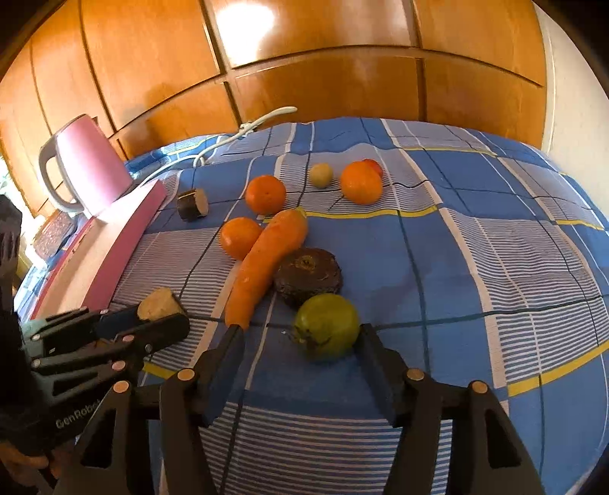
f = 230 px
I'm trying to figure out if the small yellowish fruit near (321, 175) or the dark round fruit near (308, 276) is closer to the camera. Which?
the dark round fruit
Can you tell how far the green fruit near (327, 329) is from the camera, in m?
~0.101 m
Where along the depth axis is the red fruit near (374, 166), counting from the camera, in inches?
~7.9 in
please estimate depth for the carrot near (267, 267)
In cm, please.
~14.8 cm
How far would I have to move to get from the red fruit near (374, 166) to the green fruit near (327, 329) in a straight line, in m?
~0.170 m
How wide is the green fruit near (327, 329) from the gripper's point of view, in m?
~0.030 m
